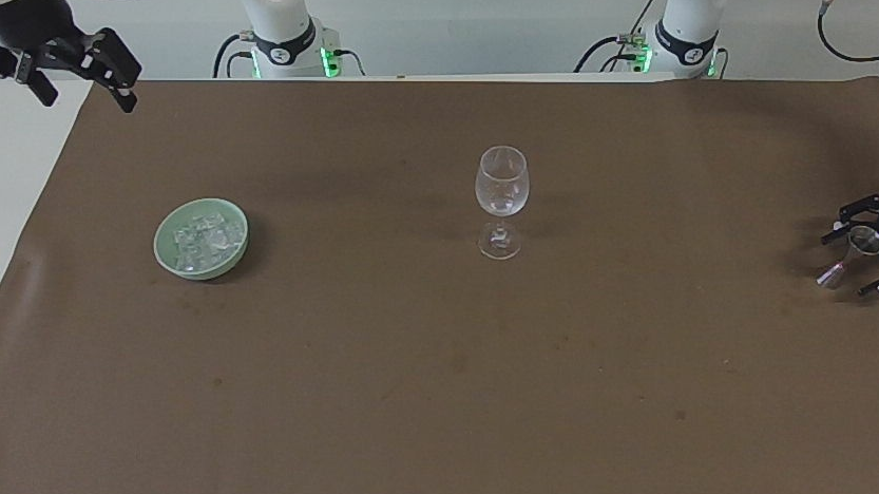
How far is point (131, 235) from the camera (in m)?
1.027
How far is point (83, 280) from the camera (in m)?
0.980
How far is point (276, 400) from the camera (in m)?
0.880
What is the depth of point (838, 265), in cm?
99.5
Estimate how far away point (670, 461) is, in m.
0.844
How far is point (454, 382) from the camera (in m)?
0.901
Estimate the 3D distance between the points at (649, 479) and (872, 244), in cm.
46.1
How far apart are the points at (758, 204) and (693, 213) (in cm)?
11.2
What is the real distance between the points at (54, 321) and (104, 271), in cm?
9.5
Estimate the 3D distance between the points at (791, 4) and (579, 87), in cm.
103.1
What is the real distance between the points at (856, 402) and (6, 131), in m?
1.444
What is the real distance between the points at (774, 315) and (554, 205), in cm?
37.4
